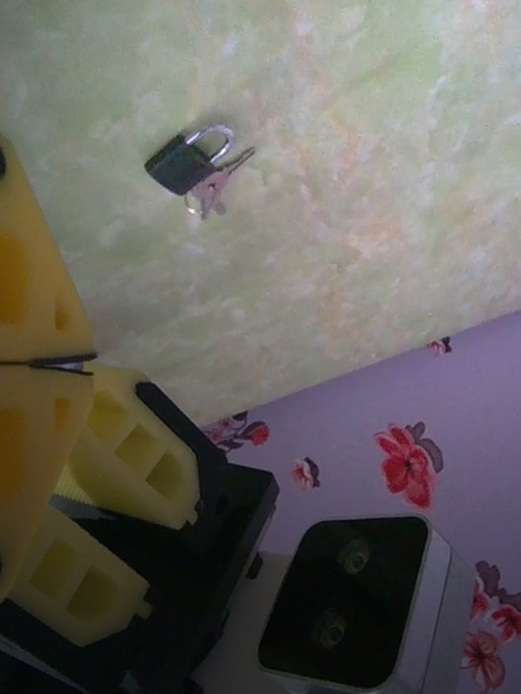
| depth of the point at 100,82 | 282 millimeters. |
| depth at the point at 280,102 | 329 millimeters. |
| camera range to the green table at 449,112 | 383 millimeters. |
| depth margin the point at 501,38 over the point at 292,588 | 198 millimeters. |
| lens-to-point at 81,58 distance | 269 millimeters. |
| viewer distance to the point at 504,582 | 689 millimeters. |
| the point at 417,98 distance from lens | 361 millimeters. |
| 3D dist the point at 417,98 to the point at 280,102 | 95 millimeters. |
